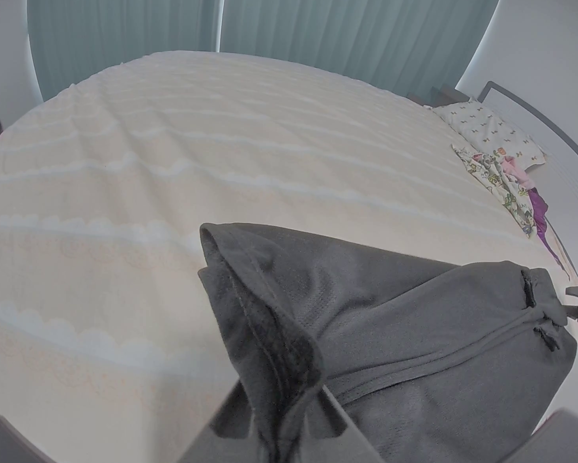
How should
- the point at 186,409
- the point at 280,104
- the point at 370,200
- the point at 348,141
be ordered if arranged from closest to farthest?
the point at 186,409
the point at 370,200
the point at 348,141
the point at 280,104

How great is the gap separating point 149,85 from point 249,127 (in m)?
0.311

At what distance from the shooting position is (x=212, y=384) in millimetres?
79

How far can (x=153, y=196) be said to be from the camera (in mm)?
139

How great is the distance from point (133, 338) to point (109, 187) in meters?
0.131

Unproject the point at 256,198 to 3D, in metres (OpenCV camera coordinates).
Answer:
(-0.027, -0.027, 0.166)

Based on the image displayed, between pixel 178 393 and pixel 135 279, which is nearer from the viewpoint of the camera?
pixel 178 393

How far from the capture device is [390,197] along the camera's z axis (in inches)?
8.84

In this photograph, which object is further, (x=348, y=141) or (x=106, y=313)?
(x=348, y=141)

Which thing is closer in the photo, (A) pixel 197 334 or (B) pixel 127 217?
(A) pixel 197 334

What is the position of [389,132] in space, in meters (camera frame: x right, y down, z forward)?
(0.217, -0.217, 0.404)

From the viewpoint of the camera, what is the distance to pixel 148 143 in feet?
0.600

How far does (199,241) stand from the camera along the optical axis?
0.125 m

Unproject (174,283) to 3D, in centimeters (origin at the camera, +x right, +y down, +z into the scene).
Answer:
(-6.6, 2.9, 10.5)

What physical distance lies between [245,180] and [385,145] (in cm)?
28.5

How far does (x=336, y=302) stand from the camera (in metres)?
0.115

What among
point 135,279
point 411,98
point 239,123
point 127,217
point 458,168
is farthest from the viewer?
point 411,98

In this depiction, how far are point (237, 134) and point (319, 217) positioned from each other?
0.150 m

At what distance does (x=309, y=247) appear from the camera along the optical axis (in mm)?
133

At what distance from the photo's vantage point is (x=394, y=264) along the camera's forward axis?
146 millimetres

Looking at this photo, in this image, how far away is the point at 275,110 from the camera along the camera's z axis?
1.031 feet

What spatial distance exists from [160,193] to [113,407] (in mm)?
144

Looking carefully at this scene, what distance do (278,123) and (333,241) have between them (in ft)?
0.709
